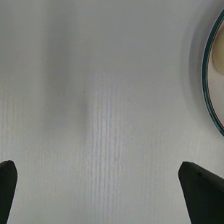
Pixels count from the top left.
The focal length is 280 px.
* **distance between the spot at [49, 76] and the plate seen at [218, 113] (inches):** 7.3
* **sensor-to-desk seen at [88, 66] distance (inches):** 11.4
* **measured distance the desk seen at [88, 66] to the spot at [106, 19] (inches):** 1.9
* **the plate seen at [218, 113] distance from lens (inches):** 12.3
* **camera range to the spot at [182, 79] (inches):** 12.3
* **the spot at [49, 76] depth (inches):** 11.1
